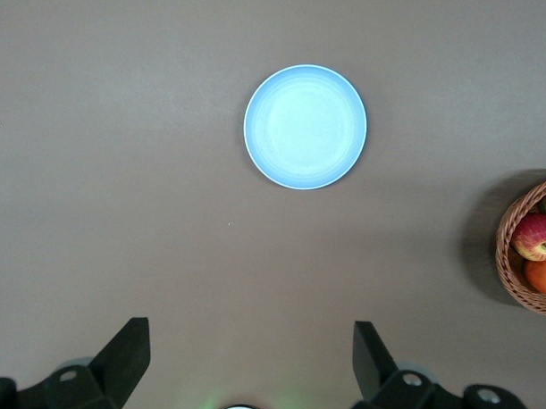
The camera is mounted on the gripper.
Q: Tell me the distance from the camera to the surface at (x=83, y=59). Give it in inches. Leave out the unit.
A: 23.2
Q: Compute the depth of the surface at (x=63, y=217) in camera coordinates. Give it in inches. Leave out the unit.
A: 25.5
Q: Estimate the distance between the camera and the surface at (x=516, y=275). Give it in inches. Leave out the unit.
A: 22.9
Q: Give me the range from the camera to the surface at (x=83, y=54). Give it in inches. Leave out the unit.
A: 23.1
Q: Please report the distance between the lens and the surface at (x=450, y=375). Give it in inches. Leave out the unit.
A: 25.9
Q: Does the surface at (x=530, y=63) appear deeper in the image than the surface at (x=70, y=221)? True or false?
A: False.
